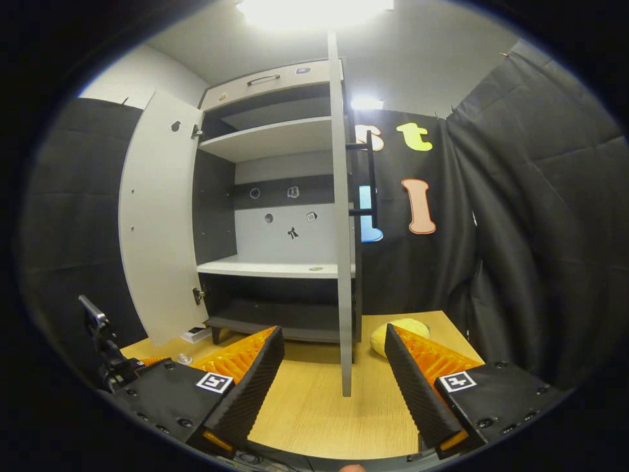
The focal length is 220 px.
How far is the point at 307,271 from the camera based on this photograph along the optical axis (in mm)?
532

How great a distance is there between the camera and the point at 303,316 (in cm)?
68.2

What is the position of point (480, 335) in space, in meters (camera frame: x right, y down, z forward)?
(0.761, 0.529, 0.639)

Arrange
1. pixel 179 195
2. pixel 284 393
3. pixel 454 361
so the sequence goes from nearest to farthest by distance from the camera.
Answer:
pixel 454 361, pixel 284 393, pixel 179 195

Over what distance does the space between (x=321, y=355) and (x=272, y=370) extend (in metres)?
0.610

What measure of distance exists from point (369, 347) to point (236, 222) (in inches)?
29.02

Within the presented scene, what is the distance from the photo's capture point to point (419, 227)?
89.0 cm

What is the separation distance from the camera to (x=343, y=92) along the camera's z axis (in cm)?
41.9

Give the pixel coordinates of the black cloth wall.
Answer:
[536, 229]

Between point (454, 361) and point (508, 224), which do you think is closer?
point (454, 361)

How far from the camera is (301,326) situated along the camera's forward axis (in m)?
0.611

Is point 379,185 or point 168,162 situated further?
point 379,185

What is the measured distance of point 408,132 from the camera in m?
1.024

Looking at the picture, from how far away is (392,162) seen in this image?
97.0 centimetres

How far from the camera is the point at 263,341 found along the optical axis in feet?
0.393

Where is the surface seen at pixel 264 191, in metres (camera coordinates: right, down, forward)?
(-0.195, -0.193, 0.775)

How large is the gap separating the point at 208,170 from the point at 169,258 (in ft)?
1.192

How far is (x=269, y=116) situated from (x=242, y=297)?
33.95 inches
